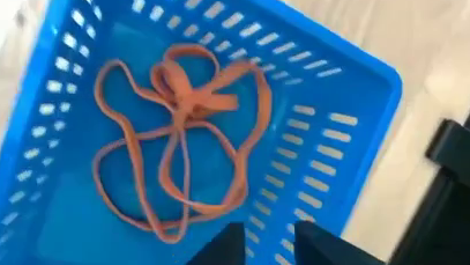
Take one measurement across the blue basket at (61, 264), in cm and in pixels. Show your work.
Actual size ≈ 11.3 cm
Edges: (11, 116), (342, 227)
Apparent size = sqrt((342 - 11)^2 + (227 - 116)^2) = 349 px
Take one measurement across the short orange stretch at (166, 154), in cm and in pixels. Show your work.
Actual size ≈ 8.1 cm
Edges: (144, 230), (198, 45)
Apparent size = sqrt((198 - 144)^2 + (230 - 45)^2) = 193 px
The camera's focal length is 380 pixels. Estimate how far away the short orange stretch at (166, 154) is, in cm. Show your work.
Depth = focal length * actual size / apparent size = 380 * 8.1 / 193 = 15.9 cm
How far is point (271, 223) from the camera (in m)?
0.168
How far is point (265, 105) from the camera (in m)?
0.169
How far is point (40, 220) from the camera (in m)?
0.151
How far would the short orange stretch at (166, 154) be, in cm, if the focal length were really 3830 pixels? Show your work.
Depth = focal length * actual size / apparent size = 3830 * 8.1 / 193 = 160.7 cm
